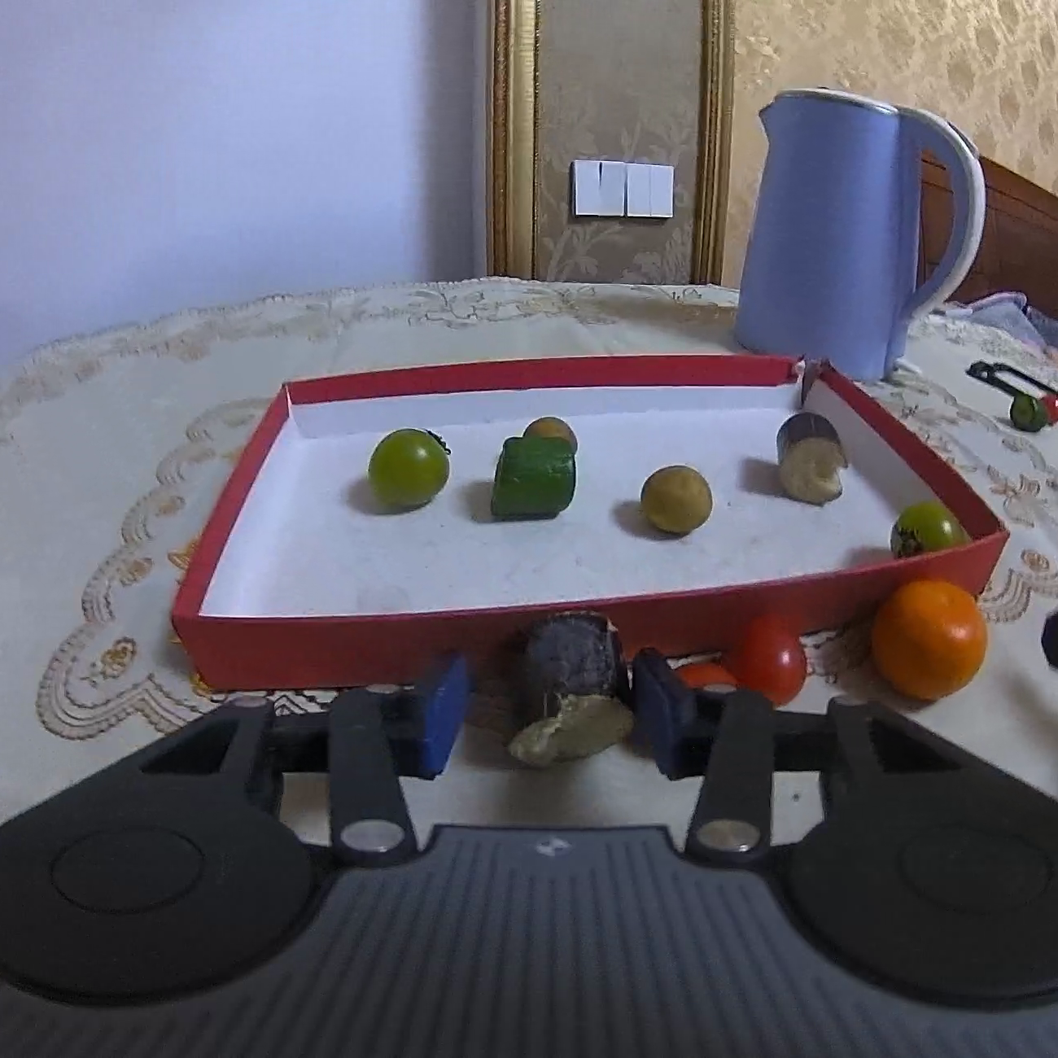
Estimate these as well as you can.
Any idea how wide the green round fruit at pixel <412, 461> is in millimeters? -> 34 mm
What's the camera depth reading for the green round fruit at pixel <412, 461> in millimeters? -> 248 mm
Camera-to-cloth at pixel <68, 490> range in millimeters? -> 277 mm
